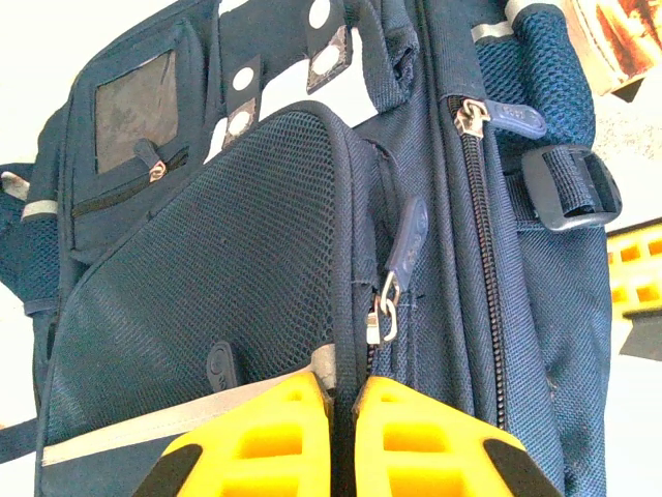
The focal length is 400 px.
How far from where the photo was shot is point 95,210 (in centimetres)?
27.7

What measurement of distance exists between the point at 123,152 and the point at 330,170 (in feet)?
0.760

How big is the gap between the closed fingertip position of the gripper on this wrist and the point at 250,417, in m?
0.028

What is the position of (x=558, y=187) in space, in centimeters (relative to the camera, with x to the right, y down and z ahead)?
(7.7, -2.1, 13.7)

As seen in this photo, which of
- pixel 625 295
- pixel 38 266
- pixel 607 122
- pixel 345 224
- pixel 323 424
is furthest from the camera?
pixel 607 122

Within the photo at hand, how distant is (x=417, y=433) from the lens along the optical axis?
70 mm

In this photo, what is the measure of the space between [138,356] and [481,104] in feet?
0.503

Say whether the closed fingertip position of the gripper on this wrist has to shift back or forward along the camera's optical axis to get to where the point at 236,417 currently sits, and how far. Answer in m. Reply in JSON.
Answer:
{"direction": "back", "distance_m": 0.022}

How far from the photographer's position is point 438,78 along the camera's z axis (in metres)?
0.132

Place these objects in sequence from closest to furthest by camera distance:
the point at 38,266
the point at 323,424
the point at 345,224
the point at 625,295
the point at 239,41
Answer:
the point at 323,424
the point at 345,224
the point at 625,295
the point at 239,41
the point at 38,266

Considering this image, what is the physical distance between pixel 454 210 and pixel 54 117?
0.385 meters

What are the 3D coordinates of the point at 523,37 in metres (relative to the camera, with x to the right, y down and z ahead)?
(0.078, -0.087, 0.165)

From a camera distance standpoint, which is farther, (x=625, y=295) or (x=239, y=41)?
(x=239, y=41)

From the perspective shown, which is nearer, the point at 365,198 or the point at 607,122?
the point at 365,198

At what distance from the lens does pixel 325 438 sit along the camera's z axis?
0.213 feet

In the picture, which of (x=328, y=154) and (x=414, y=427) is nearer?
(x=414, y=427)

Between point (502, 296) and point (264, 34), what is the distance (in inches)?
7.43

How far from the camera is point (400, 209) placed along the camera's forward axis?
4.42 inches

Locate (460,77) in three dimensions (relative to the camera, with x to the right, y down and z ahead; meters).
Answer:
(0.042, -0.057, 0.133)

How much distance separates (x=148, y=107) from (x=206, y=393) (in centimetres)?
23.1

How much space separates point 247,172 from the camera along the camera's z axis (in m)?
0.129

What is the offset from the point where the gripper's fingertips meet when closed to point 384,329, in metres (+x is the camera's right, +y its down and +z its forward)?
(0.010, -0.016, 0.000)

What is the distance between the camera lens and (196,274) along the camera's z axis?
0.138 metres

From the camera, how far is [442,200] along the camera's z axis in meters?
0.116

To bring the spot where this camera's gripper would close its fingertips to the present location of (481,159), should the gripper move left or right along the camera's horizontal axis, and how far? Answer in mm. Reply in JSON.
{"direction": "right", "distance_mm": 42}

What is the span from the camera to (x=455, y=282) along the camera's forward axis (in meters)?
0.108

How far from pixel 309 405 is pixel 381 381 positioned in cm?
1.8
